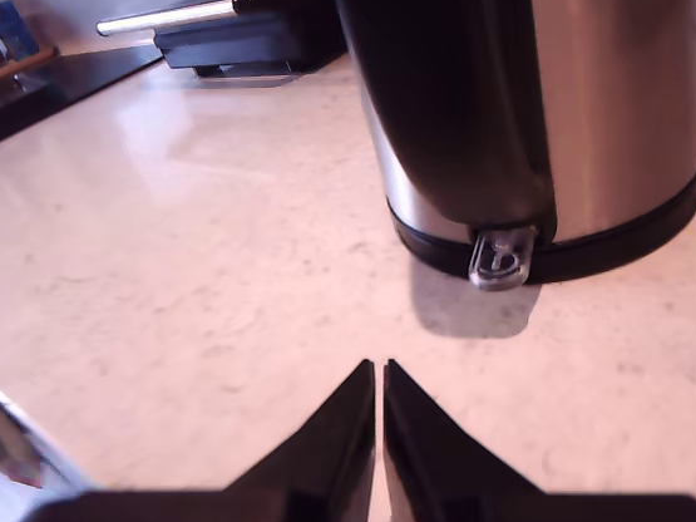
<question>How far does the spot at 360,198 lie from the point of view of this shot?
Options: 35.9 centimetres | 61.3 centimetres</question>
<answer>35.9 centimetres</answer>
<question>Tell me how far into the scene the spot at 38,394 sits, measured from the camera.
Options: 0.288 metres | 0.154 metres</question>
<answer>0.288 metres</answer>
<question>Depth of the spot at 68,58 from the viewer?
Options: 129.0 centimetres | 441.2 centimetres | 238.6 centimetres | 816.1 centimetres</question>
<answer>129.0 centimetres</answer>
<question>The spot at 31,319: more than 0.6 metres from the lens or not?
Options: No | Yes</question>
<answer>No</answer>
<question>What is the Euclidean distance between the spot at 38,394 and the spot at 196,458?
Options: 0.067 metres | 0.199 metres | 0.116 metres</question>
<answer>0.116 metres</answer>
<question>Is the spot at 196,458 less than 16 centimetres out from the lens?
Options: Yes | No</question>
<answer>No</answer>
